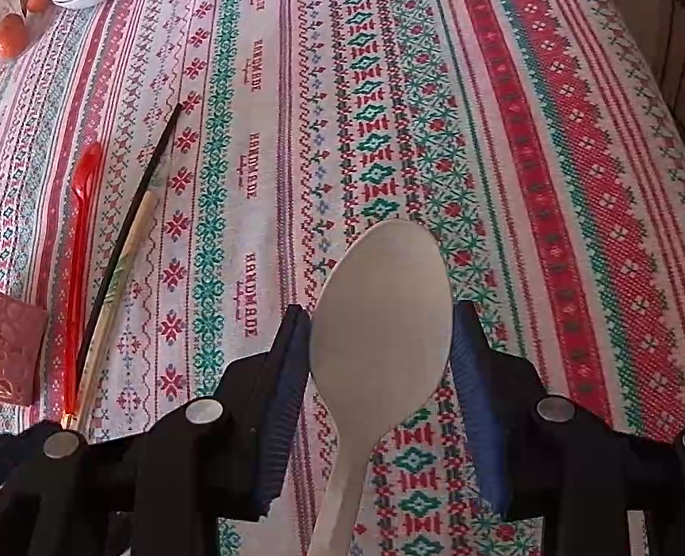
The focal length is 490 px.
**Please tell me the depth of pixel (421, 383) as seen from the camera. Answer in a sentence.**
The depth is 12.0 centimetres.

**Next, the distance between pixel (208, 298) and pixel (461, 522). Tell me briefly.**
~15.5 centimetres

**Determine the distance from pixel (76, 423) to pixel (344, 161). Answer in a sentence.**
I'd say 21.0 centimetres.

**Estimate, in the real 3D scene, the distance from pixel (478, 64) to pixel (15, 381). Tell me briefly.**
Around 33.1 centimetres, point to point.

